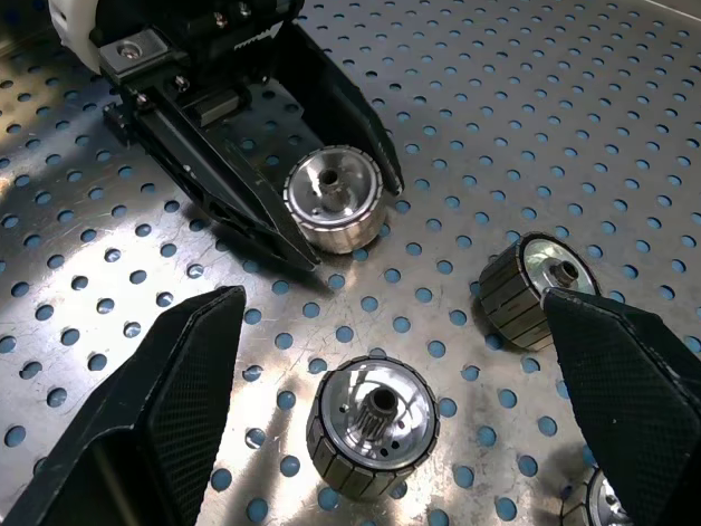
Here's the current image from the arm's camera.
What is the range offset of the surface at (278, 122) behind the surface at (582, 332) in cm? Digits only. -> 11.8
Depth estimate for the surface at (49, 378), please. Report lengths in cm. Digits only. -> 14.4
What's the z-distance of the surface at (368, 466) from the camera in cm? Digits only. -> 10.9
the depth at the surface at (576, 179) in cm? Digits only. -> 20.1
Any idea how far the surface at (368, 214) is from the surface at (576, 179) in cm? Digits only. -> 10.9
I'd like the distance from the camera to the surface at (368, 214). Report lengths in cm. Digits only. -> 15.6
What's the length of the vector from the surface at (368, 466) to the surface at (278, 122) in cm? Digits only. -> 15.7
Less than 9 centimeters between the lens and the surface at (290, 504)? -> No.
